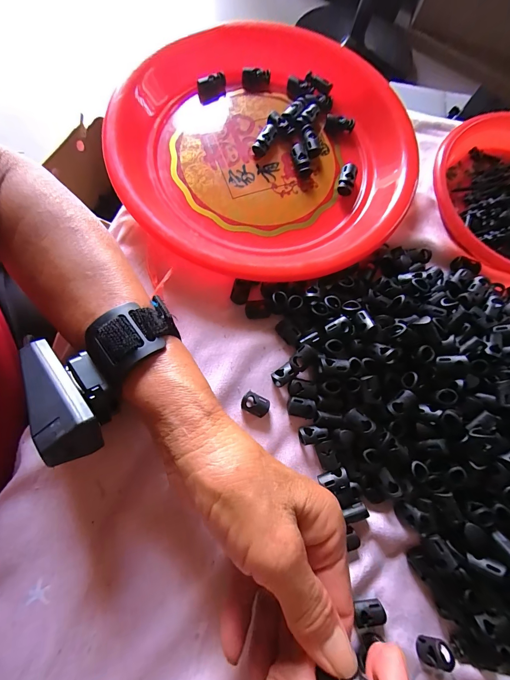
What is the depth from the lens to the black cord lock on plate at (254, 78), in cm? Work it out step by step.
Edges: (241, 79), (270, 79)
True size across the view ≈ 2.8 cm
Size in pixels = 270 - 241 = 29 px
Focal length ≈ 300 px
Distance from the camera = focal length × true size / size in pixels = 300 × 2.8 / 29 = 29.0 cm
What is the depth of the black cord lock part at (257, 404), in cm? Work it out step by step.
Edges: (242, 398), (269, 412)
True size across the view ≈ 2.2 cm
Size in pixels = √((269 - 242)² + (412 - 398)²) = 30 px
Distance from the camera = focal length × true size / size in pixels = 300 × 2.2 / 30 = 22.0 cm
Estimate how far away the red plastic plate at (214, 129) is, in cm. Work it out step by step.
Edges: (102, 151), (418, 151)
True size across the view ≈ 27.4 cm
Size in pixels = 418 - 102 = 316 px
Distance from the camera = focal length × true size / size in pixels = 300 × 27.4 / 316 = 26.0 cm
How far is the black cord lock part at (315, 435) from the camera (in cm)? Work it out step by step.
Edges: (298, 436), (328, 434)
True size across the view ≈ 2.1 cm
Size in pixels = √((328 - 298)² + (436 - 434)²) = 30 px
Distance from the camera = focal length × true size / size in pixels = 300 × 2.1 / 30 = 21.0 cm
